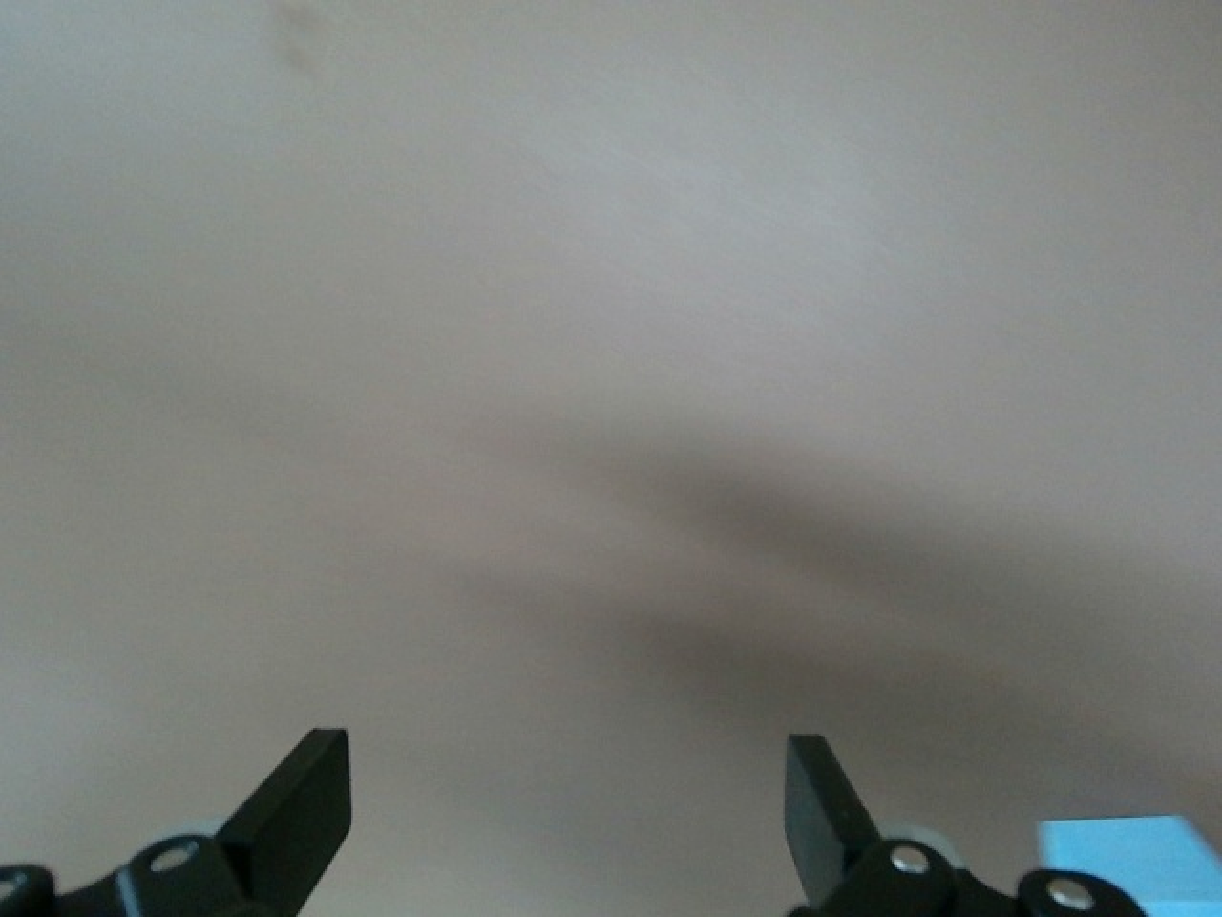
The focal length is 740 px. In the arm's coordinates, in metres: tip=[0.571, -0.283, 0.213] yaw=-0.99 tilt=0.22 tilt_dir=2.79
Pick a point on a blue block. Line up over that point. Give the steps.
Blue block: at (1127, 856)
Going straight down, the gripper lands at: (674, 494)
Gap right in the image: about 0.225 m
Gap up in the image: about -0.173 m
Image right, in the arm's axes = (cos(yaw), sin(yaw)) = (cos(-0.99), sin(-0.99)) = (0.549, -0.836)
Image up, in the arm's axes = (-sin(yaw), cos(yaw)) = (0.836, 0.549)
Move = gap right * image right + gap up * image up = 0.225 * (0.549, -0.836) + (-0.173) * (0.836, 0.549) = (-0.021, -0.283) m
Target = tip + move = (0.571, -0.283) + (-0.021, -0.283) = (0.550, -0.566) m
Distance to move = sqrt((-0.021)^2 + (-0.283)^2) = 0.284 m
Lined up already (within 0.02 m)? 0.284 >= 0.02, so no
